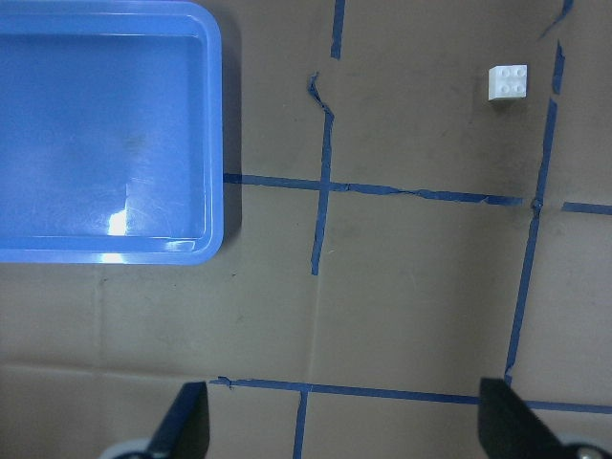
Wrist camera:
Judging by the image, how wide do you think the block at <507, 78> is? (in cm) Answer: 3.6
